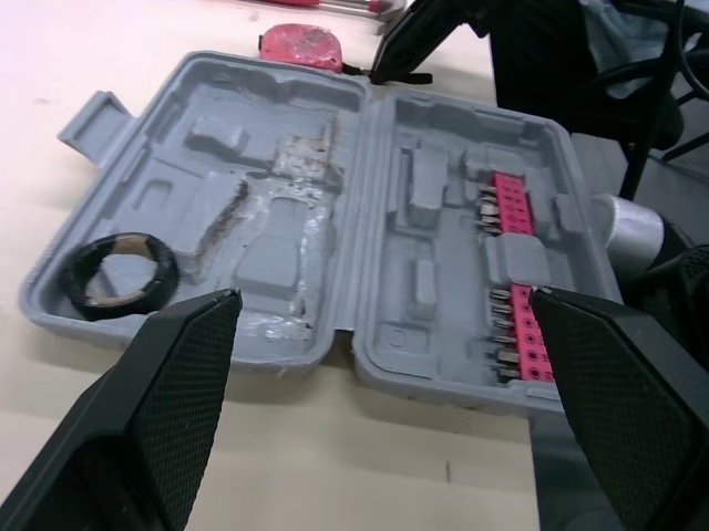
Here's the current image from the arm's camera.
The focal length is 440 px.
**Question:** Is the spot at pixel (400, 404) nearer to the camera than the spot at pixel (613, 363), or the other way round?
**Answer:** The spot at pixel (613, 363) is in front.

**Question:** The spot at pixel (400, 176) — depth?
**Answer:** Close to 238 mm.

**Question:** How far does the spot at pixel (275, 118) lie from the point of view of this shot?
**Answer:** Estimated at 263 mm.

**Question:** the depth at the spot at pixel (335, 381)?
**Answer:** 177 mm, roughly.

